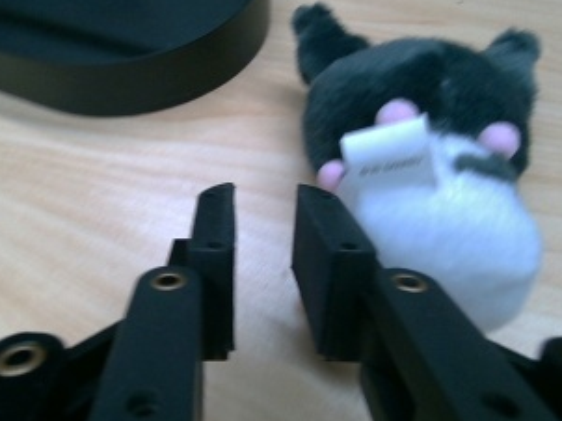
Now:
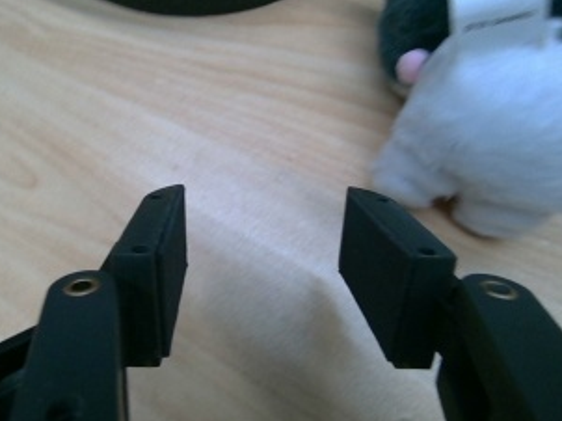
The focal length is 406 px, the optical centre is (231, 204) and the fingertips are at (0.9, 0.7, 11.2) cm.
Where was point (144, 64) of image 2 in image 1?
[78, 174]
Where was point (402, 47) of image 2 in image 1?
[323, 155]
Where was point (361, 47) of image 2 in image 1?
[294, 136]
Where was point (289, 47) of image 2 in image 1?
[223, 142]
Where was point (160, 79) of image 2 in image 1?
[95, 189]
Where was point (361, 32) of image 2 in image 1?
[294, 119]
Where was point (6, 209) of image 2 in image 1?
out of view
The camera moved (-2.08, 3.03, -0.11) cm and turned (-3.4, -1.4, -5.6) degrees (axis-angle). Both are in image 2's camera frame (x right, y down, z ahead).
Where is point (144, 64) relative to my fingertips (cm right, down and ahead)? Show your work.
Same point in image 1: (78, 174)
Lens distortion: small
Corrected for the turn = (78, 174) rotated by (3.4, 1.4, 5.6) degrees = (93, 136)
Shift in y = 136 - 64 = 72 px
Pixels from centre = 136 - 204 = -68 px
Depth = (focal length * move down - pixels from centre * move ahead) / shift = (406 * 3.03 - (-68) * (-0.11)) / 72 = (1230.18 - 7.48) / 72 = 1222.7 / 72 = 17.0 cm
Right of the camera = (x - centre x) * depth / focal length = (144 - 231) * 17.0 / 406 = -3.6 cm
Down from the camera = (y - centre y) * depth / focal length = (64 - 204) * 17.0 / 406 = -5.9 cm
From the fingertips = (right, down, depth) - fingertips = (-3.6, -5.9, 17.0) - (0.9, 0.7, 11.2) = (-4.5, -6.6, 5.8) cm
Between the fingers? no
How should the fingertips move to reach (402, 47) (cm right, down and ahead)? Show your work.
Same point in image 1: (323, 155)
Lens distortion: small
Corrected for the turn = (323, 155) rotated by (3.4, 1.4, 5.6) degrees = (340, 140)
Shift in y = 140 - 47 = 93 px
Pixels from centre = 140 - 204 = -64 px
Depth = (focal length * move down - pixels from centre * move ahead) / shift = (406 * 3.03 - (-64) * (-0.11)) / 93 = (1230.18 - 7.04) / 93 = 1223.14 / 93 = 13.2 cm
Right of the camera = (x - centre x) * depth / focal length = (402 - 231) * 13.2 / 406 = 5.6 cm
Down from the camera = (y - centre y) * depth / focal length = (47 - 204) * 13.2 / 406 = -5.1 cm
From the fingertips = (right, down, depth) - fingertips = (5.6, -5.1, 13.2) - (0.9, 0.7, 11.2) = (4.7, -5.8, 2.0) cm
Between the fingers? no
